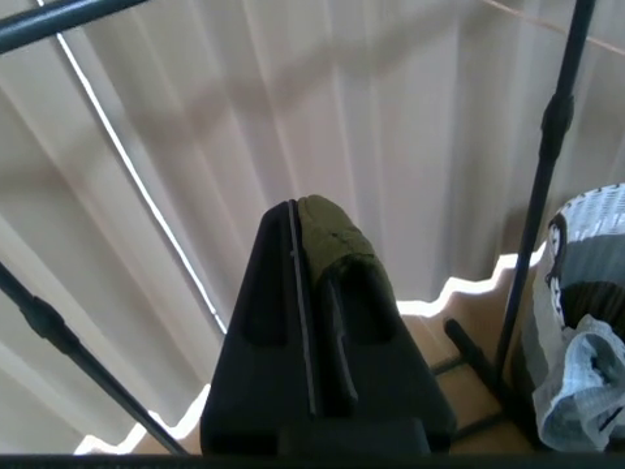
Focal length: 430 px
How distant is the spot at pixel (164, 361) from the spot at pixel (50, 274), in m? Around 0.41 metres, point to point.
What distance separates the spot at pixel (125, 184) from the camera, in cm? 68 centimetres, roughly.
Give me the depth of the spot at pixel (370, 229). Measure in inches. The camera is 39 inches from the spot at pixel (370, 229).
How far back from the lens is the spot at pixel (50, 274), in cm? About 72 centimetres from the camera.
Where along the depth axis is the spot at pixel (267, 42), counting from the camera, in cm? Roughly 65 centimetres from the viewpoint.
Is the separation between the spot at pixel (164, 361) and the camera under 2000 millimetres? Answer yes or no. yes
